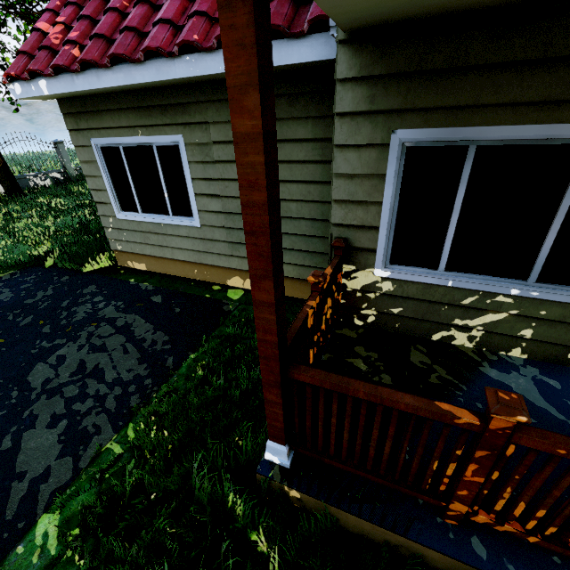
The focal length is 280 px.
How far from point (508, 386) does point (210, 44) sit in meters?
4.49

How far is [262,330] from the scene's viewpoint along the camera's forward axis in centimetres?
156

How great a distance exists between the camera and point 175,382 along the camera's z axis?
3326 mm

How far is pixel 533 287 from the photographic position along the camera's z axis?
2.60m

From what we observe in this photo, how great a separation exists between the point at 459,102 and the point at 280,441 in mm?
2857

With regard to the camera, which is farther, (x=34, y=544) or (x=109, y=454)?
(x=109, y=454)

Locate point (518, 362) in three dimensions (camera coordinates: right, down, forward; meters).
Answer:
(2.35, 0.78, 2.86)

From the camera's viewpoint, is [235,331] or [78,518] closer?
[78,518]

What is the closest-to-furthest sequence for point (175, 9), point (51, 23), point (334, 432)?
point (334, 432) < point (175, 9) < point (51, 23)

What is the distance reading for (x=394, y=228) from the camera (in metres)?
2.86

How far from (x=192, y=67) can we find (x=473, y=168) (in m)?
3.13

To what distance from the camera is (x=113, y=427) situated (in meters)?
2.86

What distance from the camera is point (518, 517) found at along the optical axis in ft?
5.82

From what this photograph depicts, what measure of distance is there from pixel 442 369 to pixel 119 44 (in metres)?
5.20

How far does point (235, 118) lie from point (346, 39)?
1.92m

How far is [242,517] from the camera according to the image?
7.11 ft

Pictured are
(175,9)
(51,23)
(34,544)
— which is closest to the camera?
(34,544)

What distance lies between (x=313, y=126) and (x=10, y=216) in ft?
37.9

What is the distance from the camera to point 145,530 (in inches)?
84.3

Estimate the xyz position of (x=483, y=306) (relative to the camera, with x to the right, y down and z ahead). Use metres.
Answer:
(1.97, 0.22, 2.83)

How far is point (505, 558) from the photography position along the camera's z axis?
5.30 feet

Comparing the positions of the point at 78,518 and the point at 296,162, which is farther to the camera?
the point at 296,162

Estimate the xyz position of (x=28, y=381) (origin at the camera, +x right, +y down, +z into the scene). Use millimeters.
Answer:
(-3090, 1166, 3439)
